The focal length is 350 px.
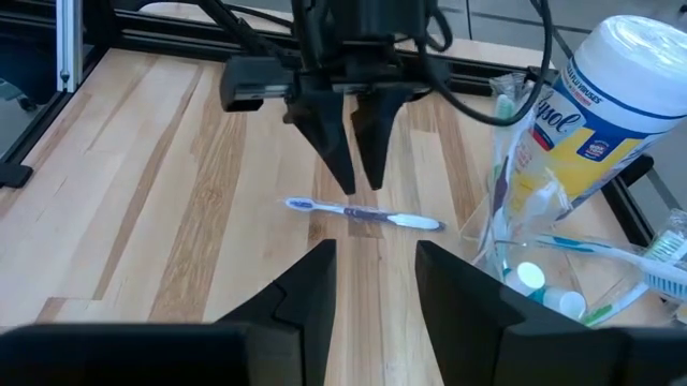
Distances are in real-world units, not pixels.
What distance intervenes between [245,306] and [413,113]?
1.644 ft

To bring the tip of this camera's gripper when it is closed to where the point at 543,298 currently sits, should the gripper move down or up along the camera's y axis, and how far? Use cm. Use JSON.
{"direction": "down", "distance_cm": 6.9}

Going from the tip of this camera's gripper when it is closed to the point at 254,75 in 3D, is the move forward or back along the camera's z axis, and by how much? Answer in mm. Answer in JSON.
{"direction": "forward", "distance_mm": 111}

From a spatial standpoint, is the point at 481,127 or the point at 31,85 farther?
the point at 31,85

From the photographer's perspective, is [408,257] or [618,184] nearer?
[408,257]

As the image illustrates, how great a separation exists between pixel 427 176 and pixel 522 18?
3.107m

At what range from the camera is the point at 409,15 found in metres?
0.211

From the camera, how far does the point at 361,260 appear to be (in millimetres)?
369

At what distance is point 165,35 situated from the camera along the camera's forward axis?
533mm

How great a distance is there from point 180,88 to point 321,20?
0.321 metres

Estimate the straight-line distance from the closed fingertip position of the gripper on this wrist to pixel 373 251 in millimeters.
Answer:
273

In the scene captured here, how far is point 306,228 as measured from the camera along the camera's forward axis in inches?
15.03

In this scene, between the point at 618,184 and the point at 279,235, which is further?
the point at 618,184

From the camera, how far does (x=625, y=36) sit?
0.290 meters

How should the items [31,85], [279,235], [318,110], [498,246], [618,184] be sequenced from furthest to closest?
[31,85]
[618,184]
[279,235]
[498,246]
[318,110]

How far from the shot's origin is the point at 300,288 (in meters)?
0.072

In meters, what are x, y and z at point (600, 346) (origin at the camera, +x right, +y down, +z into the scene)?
(0.028, 0.017, 0.038)

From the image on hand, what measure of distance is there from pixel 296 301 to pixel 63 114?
50.9cm

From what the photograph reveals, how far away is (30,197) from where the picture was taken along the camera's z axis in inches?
14.00

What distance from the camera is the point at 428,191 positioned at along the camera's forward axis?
441 millimetres

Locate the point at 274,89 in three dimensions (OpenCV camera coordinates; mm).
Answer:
(-45, -70, 231)

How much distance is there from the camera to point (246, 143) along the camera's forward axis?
0.444 meters

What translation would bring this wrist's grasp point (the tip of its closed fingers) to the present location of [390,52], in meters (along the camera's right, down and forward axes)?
(0.025, -0.125, 0.151)

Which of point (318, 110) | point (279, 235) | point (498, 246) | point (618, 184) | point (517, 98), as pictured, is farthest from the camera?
point (618, 184)

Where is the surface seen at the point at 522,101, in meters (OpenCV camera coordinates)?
(0.155, -0.080, 0.299)

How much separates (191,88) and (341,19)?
0.337 metres

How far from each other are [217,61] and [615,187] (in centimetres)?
60.2
